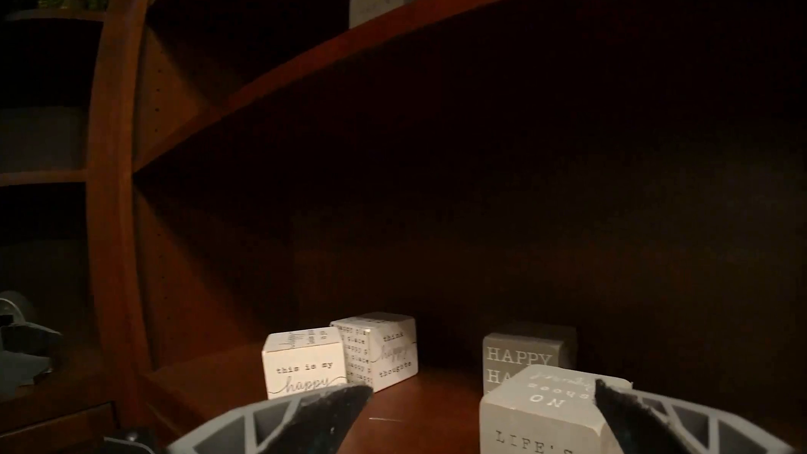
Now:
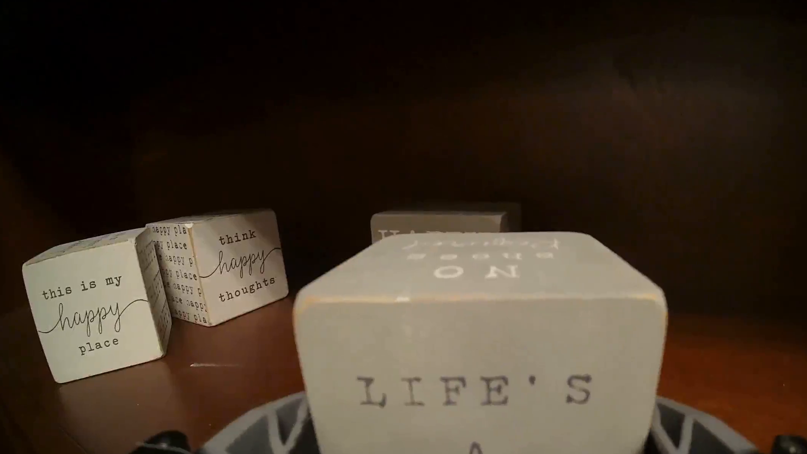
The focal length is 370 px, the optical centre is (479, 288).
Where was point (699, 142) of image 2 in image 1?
[706, 286]
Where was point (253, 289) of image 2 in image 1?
[398, 369]
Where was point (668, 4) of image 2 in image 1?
[684, 189]
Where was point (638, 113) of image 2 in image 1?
[662, 265]
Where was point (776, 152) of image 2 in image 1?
[766, 293]
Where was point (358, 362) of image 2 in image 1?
[496, 425]
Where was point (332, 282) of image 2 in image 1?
[486, 399]
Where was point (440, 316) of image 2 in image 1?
[524, 416]
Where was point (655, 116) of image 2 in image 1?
[674, 267]
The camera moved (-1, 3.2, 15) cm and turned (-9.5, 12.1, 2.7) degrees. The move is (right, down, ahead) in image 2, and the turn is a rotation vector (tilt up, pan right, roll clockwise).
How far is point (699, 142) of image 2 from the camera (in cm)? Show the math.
In image 1: (706, 286)
Lens distortion: too large to triangulate
Estimated depth ≈ 25.9 cm
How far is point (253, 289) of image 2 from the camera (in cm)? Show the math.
In image 1: (398, 369)
Lens distortion: too large to triangulate
Estimated depth ≈ 28.2 cm
